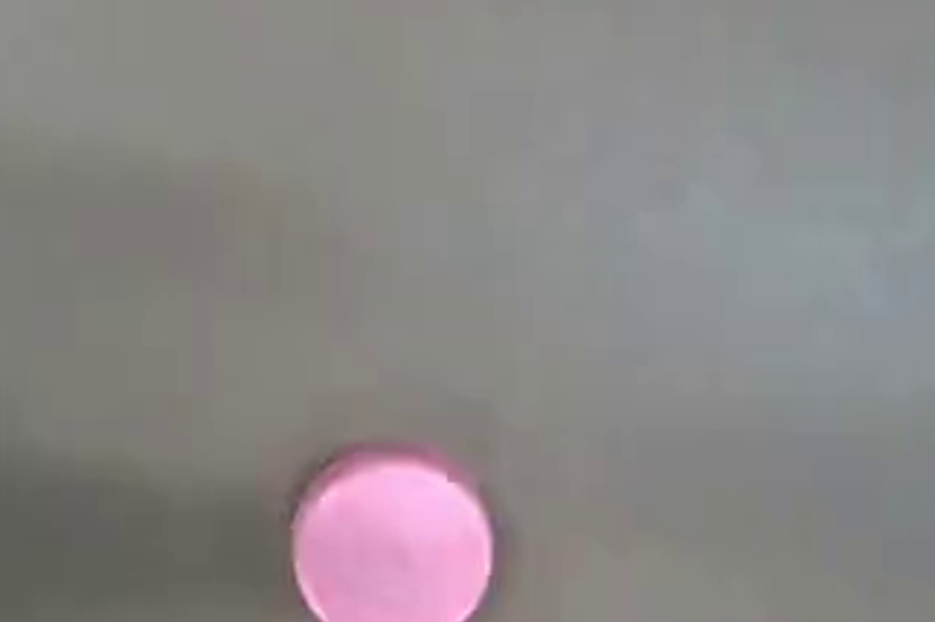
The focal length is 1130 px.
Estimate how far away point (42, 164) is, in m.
0.221
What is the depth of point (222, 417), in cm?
22.8
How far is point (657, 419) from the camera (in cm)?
23.7
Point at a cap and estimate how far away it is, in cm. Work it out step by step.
Position in the image: (393, 542)
Endpoints: (291, 550), (495, 550)
Apparent size = 495 - 291 = 204 px
Real size ~ 4.1 cm
Distance = focal length * real size / apparent size = 1130 * 4.1 / 204 = 22.7 cm
